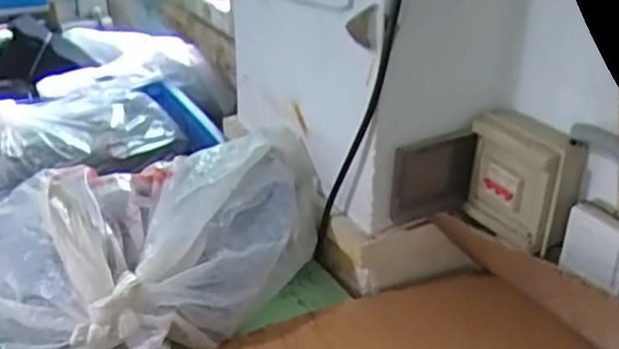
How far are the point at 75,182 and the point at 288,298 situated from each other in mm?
331

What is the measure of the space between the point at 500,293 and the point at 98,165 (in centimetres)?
66.8

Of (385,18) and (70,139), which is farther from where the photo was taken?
(70,139)

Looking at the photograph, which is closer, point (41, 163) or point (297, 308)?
point (297, 308)

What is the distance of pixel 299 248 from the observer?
2.861 feet

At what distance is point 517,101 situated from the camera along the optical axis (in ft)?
2.813

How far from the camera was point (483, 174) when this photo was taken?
2.796 feet

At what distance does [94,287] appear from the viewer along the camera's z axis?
2.226ft

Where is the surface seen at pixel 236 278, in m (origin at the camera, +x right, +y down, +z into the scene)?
(-0.085, 0.122, 0.768)

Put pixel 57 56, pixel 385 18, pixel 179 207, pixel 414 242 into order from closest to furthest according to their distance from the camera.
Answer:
pixel 385 18 → pixel 179 207 → pixel 414 242 → pixel 57 56

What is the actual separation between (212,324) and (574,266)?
441 millimetres

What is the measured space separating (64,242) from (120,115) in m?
0.590

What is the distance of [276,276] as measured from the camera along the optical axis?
2.767 ft

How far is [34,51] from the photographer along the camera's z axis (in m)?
1.423

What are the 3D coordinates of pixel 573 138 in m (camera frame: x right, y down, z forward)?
(0.306, -0.042, 0.757)

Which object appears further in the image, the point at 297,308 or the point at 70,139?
the point at 70,139

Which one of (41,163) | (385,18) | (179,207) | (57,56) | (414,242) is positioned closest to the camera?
(385,18)

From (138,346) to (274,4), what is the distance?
514mm

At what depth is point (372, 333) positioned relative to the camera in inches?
31.82

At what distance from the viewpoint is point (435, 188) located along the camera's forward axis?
2.857 ft

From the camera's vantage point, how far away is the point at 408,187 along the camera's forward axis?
33.25 inches

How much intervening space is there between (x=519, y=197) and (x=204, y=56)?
1.176 meters

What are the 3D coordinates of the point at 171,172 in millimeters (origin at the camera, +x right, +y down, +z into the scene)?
(-193, -3, 914)
